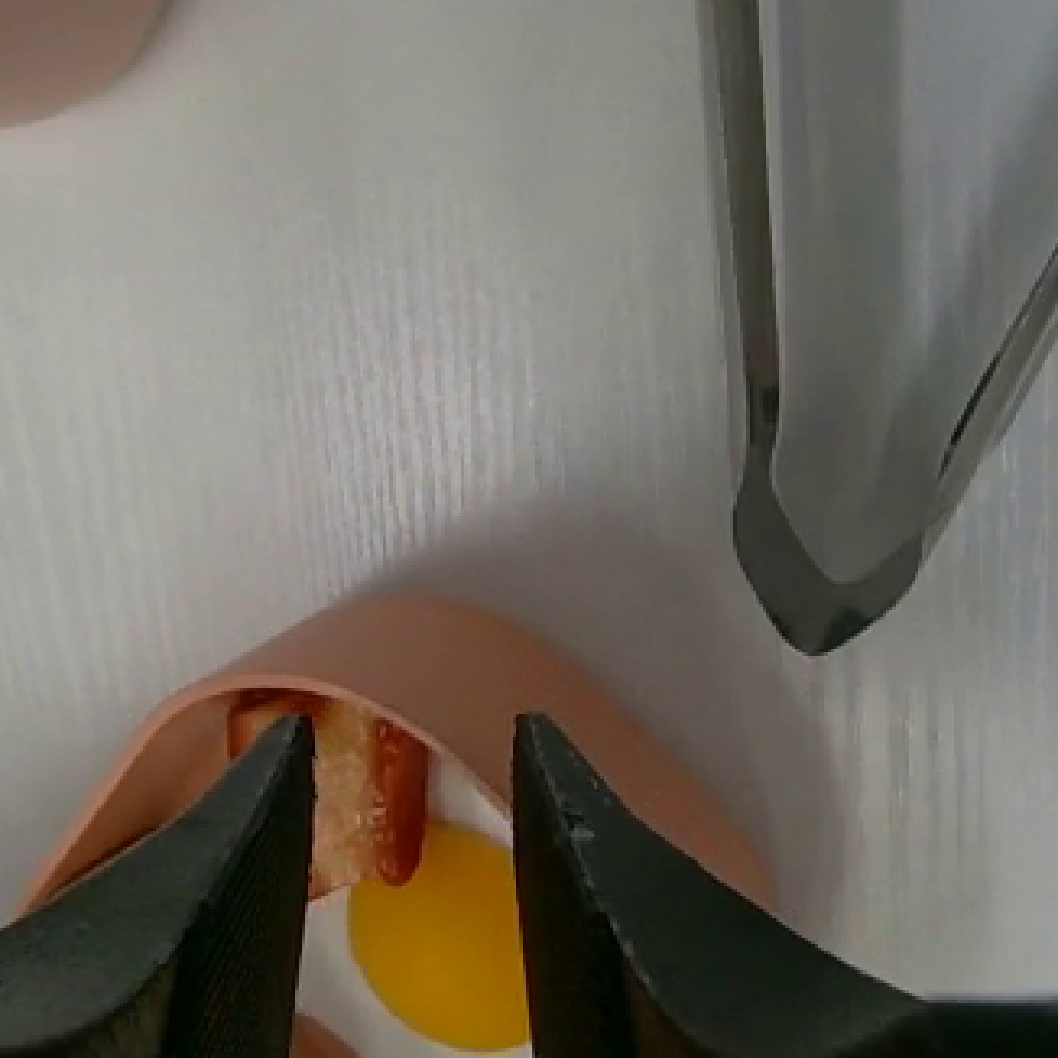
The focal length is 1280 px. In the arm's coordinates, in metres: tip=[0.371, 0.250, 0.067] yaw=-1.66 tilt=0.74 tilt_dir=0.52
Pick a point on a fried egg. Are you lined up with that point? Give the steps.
Fried egg: at (413, 971)
Where the gripper would land if it went straight down: (566, 610)
Offset right in the image ≈ -0.025 m
Offset up in the image ≈ -0.070 m
Image right, in the arm's axes = (cos(yaw), sin(yaw)) = (cos(-1.66), sin(-1.66)) = (-0.089, -0.996)
Image up, in the arm's axes = (-sin(yaw), cos(yaw)) = (0.996, -0.089)
Move = offset right · image right + offset up · image up = -0.025 · (-0.089, -0.996) + (-0.070) · (0.996, -0.089) = (-0.067, 0.031) m
Goal = tip + move = (0.371, 0.250) + (-0.067, 0.031) = (0.304, 0.281) m
Length of the move = √((-0.067)² + 0.031²) = 0.074 m
Lined up (within 0.02 m)? 0.074 ≥ 0.02, so no
